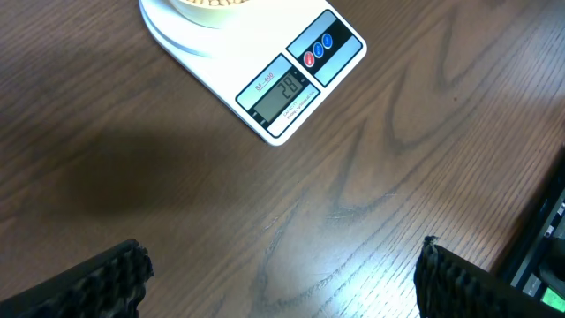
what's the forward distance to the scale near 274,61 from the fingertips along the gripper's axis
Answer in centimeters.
22.2 centimetres

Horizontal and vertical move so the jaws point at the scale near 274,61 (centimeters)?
1.0 centimetres to the left, 3.5 centimetres up

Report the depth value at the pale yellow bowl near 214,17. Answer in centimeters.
23.6 centimetres

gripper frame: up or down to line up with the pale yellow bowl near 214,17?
up

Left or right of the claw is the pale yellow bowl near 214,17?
left

